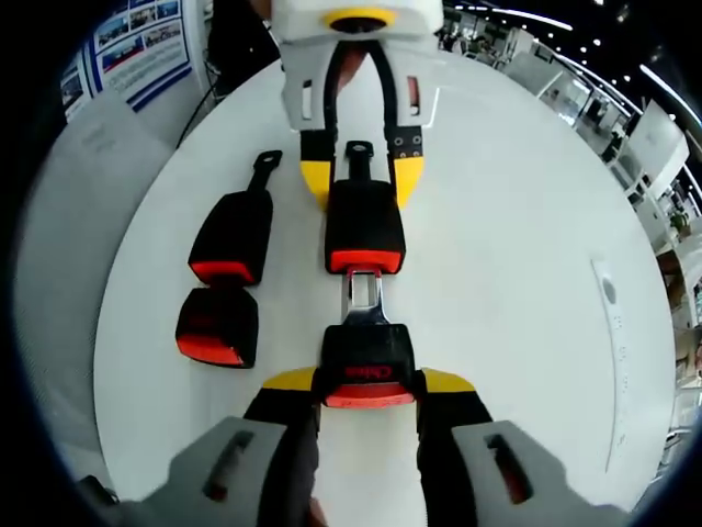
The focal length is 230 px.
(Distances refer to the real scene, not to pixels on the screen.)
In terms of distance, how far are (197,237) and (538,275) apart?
0.281 meters

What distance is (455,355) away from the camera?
0.447 ft

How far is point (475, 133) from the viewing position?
27.4 centimetres

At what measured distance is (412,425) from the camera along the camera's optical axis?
0.377ft

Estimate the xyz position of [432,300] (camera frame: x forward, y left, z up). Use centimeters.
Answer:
(15.3, -5.0, -2.2)

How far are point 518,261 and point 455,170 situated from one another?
11.7 cm

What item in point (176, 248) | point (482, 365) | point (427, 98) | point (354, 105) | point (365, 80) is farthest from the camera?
point (365, 80)

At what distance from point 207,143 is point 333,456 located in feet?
1.221

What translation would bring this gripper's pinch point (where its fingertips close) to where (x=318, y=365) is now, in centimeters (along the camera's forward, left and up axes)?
(0.5, 2.9, 0.3)

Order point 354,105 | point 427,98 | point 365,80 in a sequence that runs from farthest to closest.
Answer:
1. point 365,80
2. point 354,105
3. point 427,98

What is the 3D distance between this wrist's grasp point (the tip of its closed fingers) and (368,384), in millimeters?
21

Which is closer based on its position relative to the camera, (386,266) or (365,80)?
(386,266)

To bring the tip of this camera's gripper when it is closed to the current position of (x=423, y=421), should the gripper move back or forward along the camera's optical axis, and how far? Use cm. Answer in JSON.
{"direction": "back", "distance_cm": 5.3}

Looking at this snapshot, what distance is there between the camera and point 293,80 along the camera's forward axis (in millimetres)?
103

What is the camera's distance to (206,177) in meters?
0.203

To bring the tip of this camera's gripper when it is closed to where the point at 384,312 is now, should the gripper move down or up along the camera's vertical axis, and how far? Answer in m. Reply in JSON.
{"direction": "up", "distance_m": 0.033}

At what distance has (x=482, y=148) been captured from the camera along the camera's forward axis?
0.253 metres

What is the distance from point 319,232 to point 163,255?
0.497 feet

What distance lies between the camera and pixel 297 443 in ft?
0.183

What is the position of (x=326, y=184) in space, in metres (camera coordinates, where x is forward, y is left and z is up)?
(0.157, 0.023, 0.059)

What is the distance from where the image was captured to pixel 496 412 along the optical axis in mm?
116

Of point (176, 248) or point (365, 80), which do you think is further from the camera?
point (365, 80)

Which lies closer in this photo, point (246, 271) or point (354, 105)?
point (246, 271)

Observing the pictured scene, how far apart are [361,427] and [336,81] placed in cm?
21.4

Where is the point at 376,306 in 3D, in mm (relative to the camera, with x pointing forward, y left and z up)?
(140, -11, -24)

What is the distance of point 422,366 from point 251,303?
0.114 metres

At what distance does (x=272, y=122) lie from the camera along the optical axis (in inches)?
10.09
